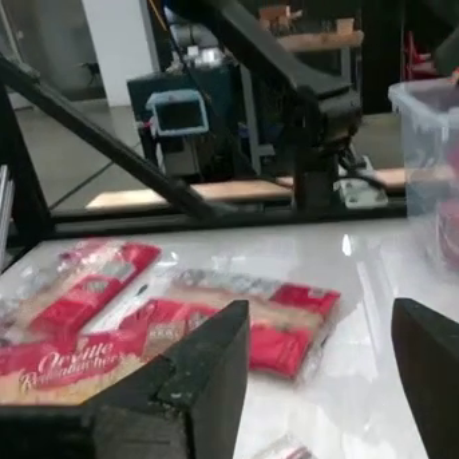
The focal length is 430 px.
Laterally, the red popcorn bag @ [56, 372] lies away from the gripper tips by 16 centimeters left.
To be level with the red popcorn bag @ [56, 372], the gripper must still advance 15 centimeters.
For pointing at the red popcorn bag @ [56, 372], the required shift in the wrist image is down.
